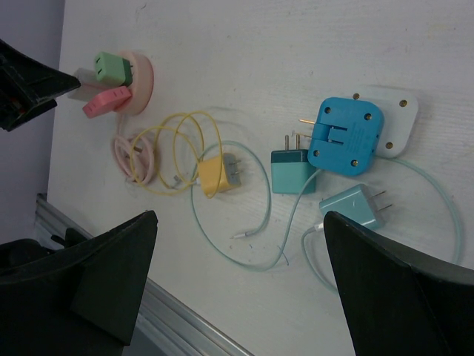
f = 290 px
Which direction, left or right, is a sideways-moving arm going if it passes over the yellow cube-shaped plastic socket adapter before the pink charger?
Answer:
left
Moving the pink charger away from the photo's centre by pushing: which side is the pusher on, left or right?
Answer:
right
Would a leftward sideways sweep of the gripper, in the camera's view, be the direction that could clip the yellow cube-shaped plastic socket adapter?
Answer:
yes
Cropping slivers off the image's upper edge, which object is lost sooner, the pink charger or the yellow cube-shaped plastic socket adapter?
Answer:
the pink charger
